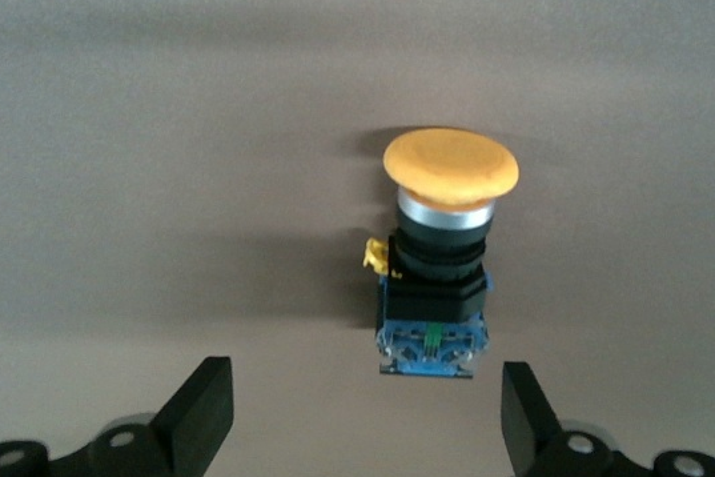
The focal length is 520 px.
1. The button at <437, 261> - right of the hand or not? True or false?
True
